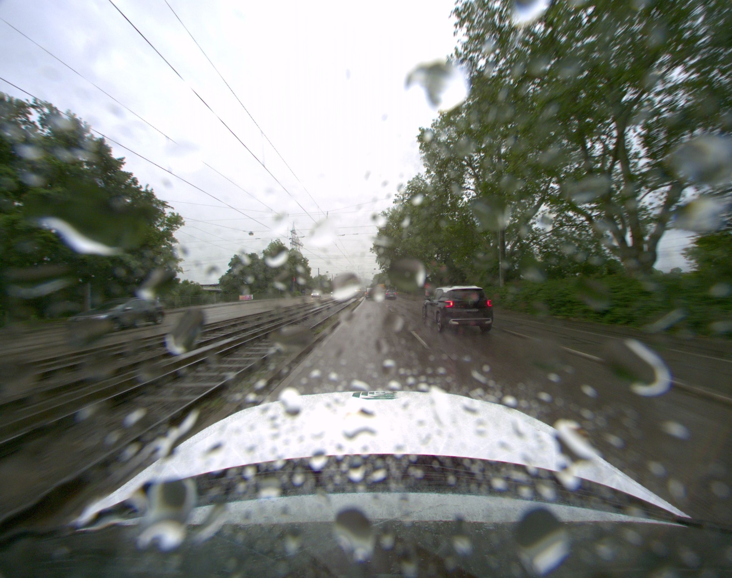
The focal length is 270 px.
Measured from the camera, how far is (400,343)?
748 cm

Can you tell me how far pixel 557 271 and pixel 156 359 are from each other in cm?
2012

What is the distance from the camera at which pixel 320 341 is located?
7937 millimetres

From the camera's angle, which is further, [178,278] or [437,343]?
[178,278]

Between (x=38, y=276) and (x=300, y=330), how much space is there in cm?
1844

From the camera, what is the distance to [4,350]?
9.06 metres

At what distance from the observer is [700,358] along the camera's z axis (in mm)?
5183

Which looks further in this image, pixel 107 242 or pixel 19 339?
pixel 107 242

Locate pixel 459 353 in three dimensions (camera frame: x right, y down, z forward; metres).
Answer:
(2.70, 1.99, 8.35)

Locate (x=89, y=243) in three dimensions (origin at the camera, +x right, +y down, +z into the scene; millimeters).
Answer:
(-18855, -2879, 18349)

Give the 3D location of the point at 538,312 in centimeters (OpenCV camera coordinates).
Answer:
(858, 129, 1400)

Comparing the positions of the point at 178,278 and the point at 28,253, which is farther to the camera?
the point at 178,278

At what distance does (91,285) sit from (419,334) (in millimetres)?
27847

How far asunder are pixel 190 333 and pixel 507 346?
12245 millimetres

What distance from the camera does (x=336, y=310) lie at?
2247cm

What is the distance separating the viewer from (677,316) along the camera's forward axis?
771 cm

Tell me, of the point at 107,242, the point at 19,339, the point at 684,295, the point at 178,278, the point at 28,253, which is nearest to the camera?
the point at 684,295

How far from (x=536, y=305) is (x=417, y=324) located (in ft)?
22.1

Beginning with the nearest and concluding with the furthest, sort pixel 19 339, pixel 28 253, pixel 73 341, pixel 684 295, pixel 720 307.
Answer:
pixel 720 307
pixel 684 295
pixel 73 341
pixel 19 339
pixel 28 253

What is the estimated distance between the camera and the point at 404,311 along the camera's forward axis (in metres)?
18.1

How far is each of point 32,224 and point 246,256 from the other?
49068 mm

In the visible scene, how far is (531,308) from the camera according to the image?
558 inches

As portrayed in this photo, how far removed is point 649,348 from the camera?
237 inches
